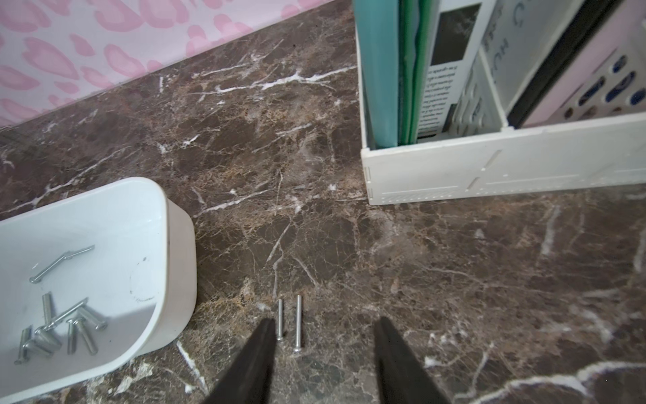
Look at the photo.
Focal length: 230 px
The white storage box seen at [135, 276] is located 27.8cm from the end effector's fingertips.
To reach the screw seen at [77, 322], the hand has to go left.
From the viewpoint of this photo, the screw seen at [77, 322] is 26.2cm away.
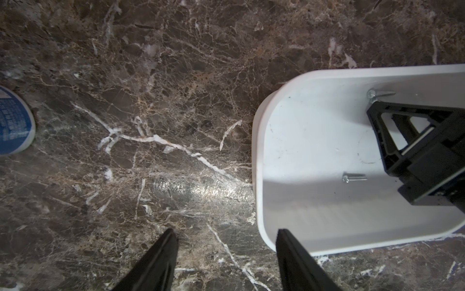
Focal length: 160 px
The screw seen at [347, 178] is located 19.6cm from the end effector's fingertips.
